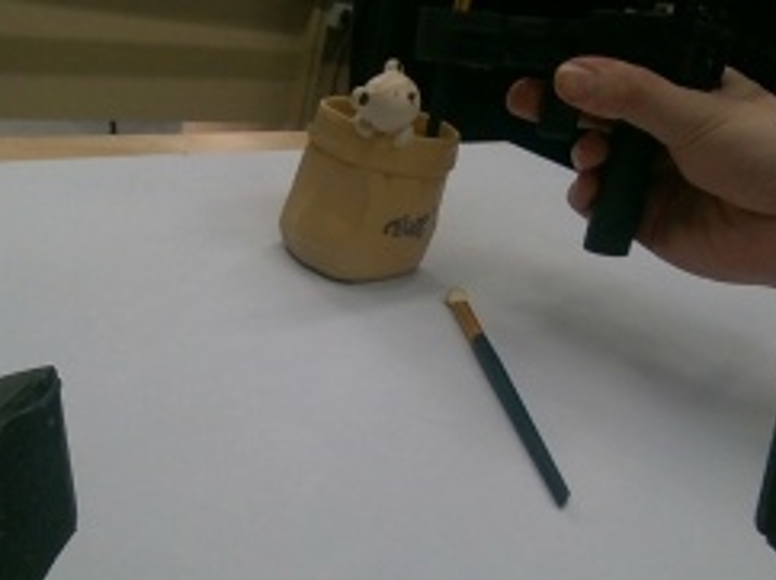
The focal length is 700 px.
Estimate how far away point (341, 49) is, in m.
1.899
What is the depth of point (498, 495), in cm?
24.7
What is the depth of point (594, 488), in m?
0.263
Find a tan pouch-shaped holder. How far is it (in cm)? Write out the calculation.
Pixel: (363, 200)
Opposite edges: (340, 280), (383, 136)
Size in the image = √((383 - 340)² + (280 - 136)²) = 150 px
Real size ≈ 7.3 cm
Distance from the camera = focal length · real size / size in the image = 700 · 7.3 / 150 = 34.1 cm
